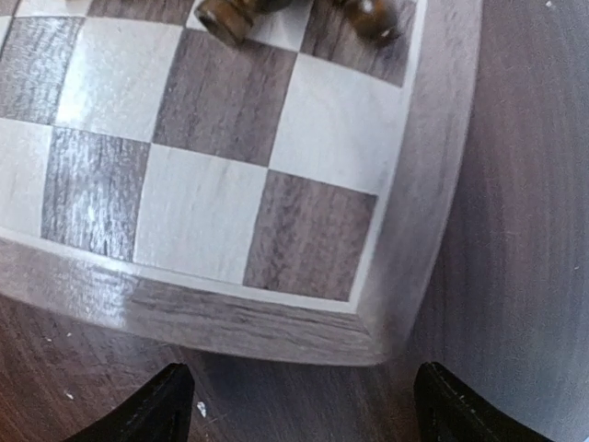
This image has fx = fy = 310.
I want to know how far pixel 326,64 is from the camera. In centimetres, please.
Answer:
9.6 centimetres.
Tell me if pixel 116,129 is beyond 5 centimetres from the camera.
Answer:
Yes.
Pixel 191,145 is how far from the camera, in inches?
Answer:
3.7 inches.
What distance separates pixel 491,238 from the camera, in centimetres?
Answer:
12.1 centimetres.
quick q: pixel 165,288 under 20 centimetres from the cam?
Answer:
Yes.
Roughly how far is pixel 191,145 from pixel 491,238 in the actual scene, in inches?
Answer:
5.0 inches.
